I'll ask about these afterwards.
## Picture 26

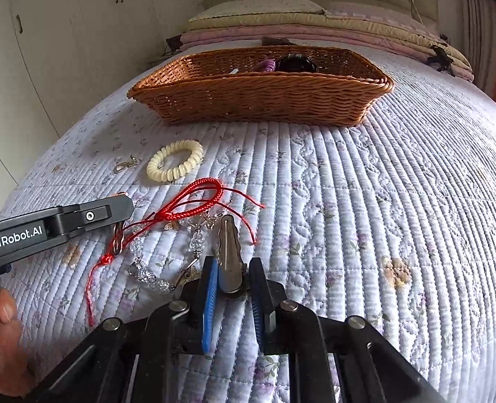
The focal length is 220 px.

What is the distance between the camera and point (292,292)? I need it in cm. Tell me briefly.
Point (292,292) has a depth from the camera of 11.1 centimetres.
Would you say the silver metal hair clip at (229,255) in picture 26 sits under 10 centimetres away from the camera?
nope
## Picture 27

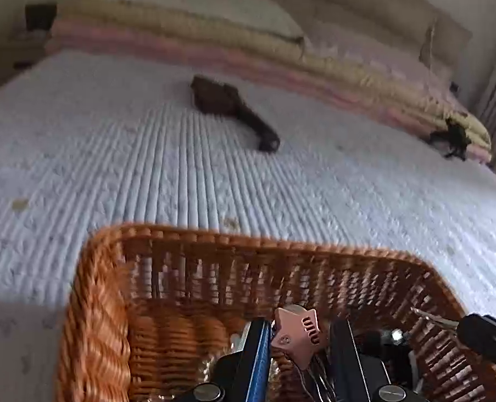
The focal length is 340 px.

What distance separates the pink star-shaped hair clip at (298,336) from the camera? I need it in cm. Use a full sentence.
From the viewpoint of this photo, the pink star-shaped hair clip at (298,336) is 11.6 centimetres away.
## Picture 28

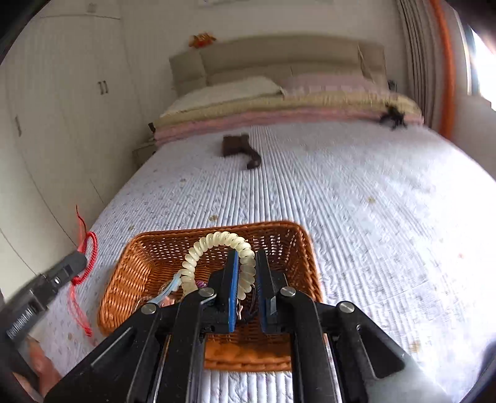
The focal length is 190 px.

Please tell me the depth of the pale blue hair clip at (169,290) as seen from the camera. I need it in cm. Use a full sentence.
The pale blue hair clip at (169,290) has a depth from the camera of 23.9 centimetres.
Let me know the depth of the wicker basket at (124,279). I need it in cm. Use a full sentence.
From the viewpoint of this photo, the wicker basket at (124,279) is 23.9 centimetres away.
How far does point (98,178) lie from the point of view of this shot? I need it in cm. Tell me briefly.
The distance between the lens and point (98,178) is 108.0 centimetres.
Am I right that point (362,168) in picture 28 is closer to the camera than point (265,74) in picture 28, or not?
yep
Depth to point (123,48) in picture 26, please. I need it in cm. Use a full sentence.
Along the camera's viewing axis, point (123,48) in picture 26 is 111.9 centimetres out.
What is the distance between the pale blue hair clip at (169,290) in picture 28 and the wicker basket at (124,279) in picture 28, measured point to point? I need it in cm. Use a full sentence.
The vector from the pale blue hair clip at (169,290) in picture 28 to the wicker basket at (124,279) in picture 28 has a length of 8.2 centimetres.
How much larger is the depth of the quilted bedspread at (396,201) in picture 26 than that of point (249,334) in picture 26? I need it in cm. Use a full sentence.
The depth offset of the quilted bedspread at (396,201) in picture 26 relative to point (249,334) in picture 26 is 4.4 centimetres.
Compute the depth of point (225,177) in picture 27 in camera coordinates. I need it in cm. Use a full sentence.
From where the picture was taken, point (225,177) in picture 27 is about 43.3 centimetres away.
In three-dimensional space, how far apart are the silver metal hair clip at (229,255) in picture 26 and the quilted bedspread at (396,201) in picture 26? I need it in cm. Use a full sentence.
The straight-line distance between the silver metal hair clip at (229,255) in picture 26 and the quilted bedspread at (396,201) in picture 26 is 13.0 centimetres.
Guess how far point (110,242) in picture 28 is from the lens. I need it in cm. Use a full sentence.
The camera sees point (110,242) in picture 28 at a depth of 38.5 centimetres.
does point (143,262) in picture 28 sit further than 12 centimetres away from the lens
yep
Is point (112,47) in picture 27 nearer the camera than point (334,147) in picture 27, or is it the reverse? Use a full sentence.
Between point (112,47) in picture 27 and point (334,147) in picture 27, the one more in the foreground is point (334,147) in picture 27.
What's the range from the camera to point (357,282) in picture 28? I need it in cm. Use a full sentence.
Judging by eye, point (357,282) in picture 28 is 23.1 centimetres from the camera.
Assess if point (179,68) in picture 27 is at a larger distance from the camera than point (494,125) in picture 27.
nope
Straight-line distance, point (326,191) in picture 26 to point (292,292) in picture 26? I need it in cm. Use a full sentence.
Between point (326,191) in picture 26 and point (292,292) in picture 26, the distance is 7.9 centimetres.
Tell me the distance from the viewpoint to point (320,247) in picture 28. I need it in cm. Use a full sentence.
The distance between the lens and point (320,247) in picture 28 is 29.5 centimetres.
